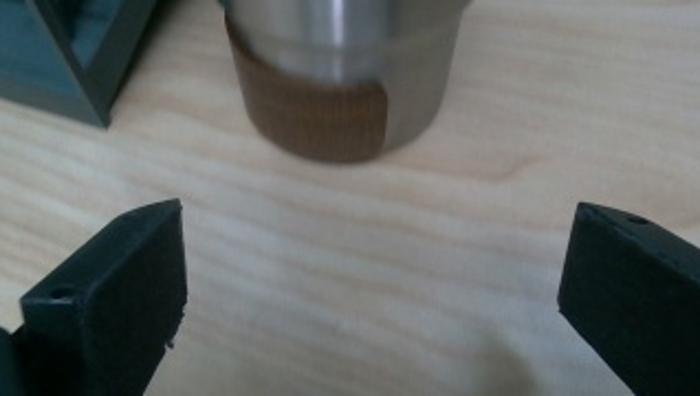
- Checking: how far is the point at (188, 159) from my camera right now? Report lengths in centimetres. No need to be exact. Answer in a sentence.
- It's 15 cm away.
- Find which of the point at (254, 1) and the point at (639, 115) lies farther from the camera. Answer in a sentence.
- The point at (639, 115) lies farther out.
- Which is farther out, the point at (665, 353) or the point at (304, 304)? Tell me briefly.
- Looks like the point at (304, 304).
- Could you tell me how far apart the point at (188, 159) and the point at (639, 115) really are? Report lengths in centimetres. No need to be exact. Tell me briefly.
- About 14 cm apart.
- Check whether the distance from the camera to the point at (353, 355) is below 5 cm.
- No
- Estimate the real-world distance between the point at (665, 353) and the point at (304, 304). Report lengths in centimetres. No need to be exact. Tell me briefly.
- Looks like 8 cm.
